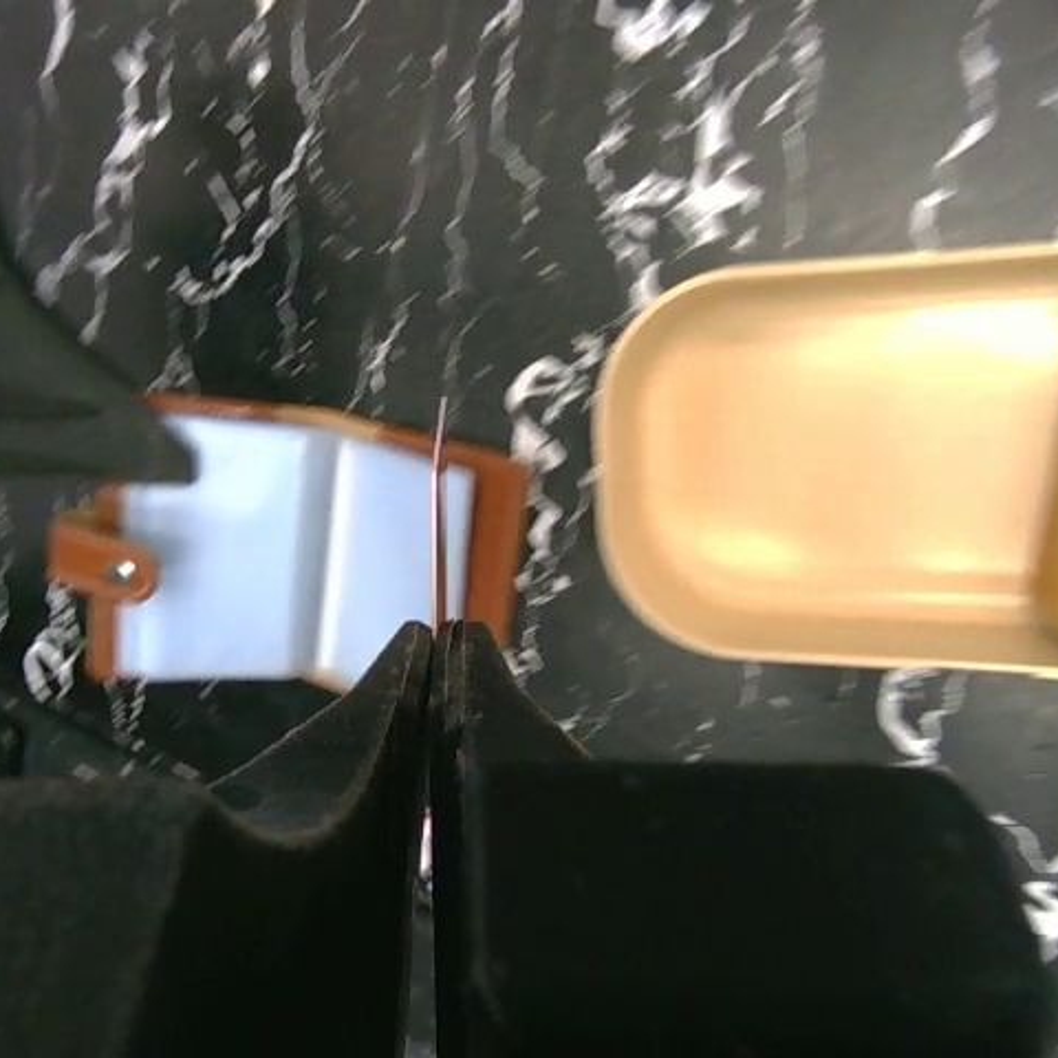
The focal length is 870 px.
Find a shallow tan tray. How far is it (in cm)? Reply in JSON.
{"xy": [827, 435], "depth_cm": 25.2}
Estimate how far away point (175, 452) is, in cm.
28.7
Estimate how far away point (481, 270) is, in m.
0.283
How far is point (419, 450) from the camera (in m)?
0.301
